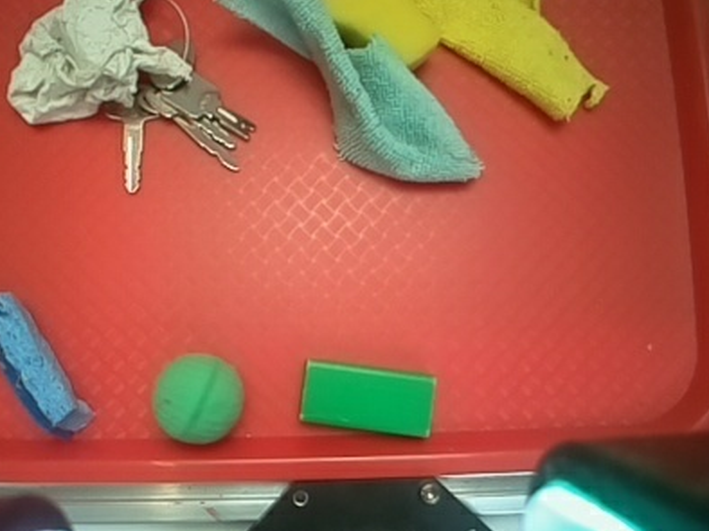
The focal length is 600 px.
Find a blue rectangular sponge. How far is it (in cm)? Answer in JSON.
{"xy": [31, 362], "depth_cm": 26.4}
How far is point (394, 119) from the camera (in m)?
0.265
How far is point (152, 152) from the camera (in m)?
0.289
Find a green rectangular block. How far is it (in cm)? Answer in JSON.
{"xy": [367, 398], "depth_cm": 26.8}
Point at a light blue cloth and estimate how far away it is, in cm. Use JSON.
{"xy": [373, 98], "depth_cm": 26.3}
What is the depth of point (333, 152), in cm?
28.9
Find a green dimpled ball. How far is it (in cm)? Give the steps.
Pixel: (198, 398)
Endpoints: (198, 355), (198, 443)
Apparent span = 443 - 355 = 88 px
Actual span ~ 3.9 cm
Distance from the camera = focal length * actual span / apparent span = 600 * 3.9 / 88 = 26.6 cm
